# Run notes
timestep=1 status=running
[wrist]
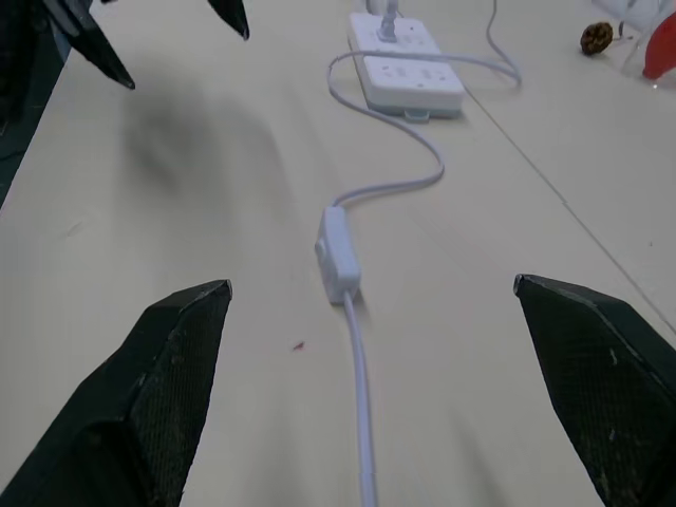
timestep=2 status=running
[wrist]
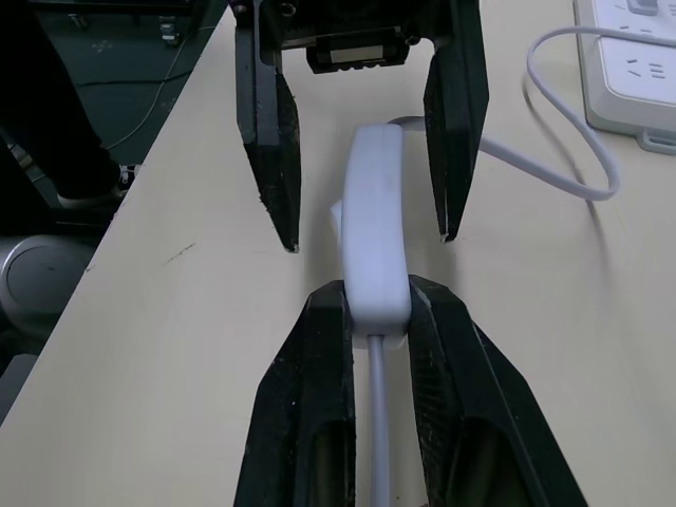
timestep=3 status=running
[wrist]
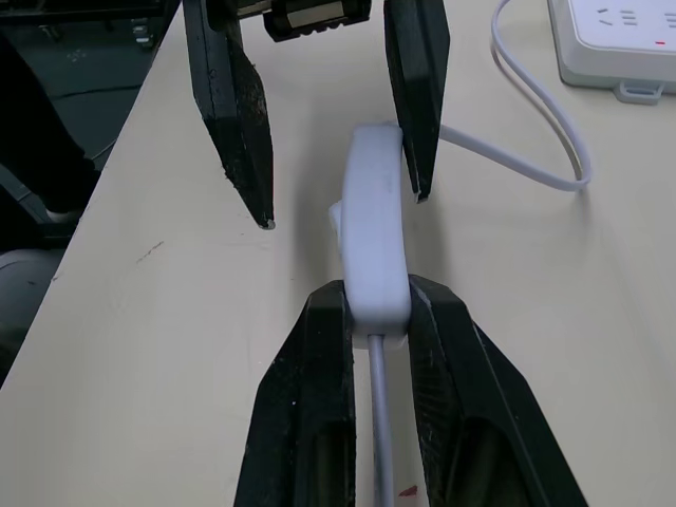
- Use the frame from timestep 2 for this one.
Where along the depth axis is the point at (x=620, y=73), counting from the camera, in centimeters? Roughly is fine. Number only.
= 26
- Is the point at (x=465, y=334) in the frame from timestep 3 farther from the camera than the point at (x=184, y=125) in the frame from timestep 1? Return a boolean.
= false
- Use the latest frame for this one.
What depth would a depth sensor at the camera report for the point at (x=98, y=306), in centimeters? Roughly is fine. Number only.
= 19
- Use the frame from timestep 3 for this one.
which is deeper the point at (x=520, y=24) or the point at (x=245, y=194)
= point at (x=520, y=24)
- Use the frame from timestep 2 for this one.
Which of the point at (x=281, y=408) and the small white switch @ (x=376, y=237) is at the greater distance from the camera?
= small white switch @ (x=376, y=237)
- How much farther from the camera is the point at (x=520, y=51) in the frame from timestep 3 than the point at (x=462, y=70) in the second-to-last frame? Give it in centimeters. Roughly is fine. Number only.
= 17
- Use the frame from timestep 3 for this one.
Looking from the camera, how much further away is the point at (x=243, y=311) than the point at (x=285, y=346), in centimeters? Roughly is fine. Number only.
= 11
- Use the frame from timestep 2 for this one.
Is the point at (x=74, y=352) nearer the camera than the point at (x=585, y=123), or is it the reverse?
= point at (x=74, y=352)
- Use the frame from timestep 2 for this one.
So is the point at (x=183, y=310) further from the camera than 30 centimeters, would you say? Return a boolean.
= false
